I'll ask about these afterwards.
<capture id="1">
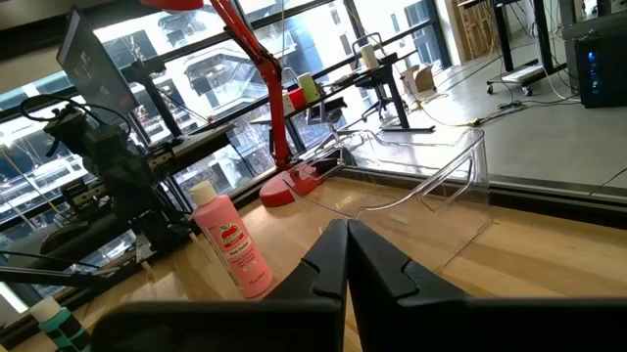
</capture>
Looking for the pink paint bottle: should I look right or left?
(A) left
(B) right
(A)
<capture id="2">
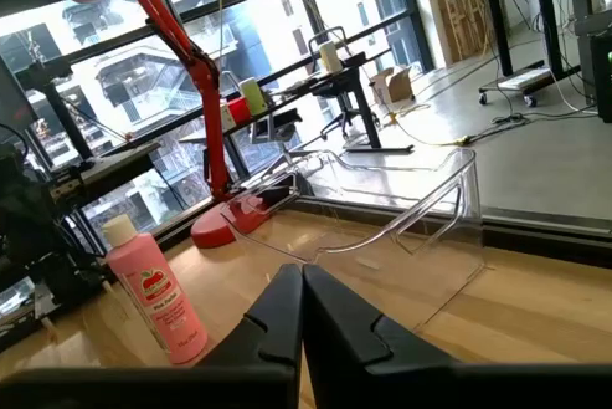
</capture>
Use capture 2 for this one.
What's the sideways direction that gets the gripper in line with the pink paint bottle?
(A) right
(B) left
(B)
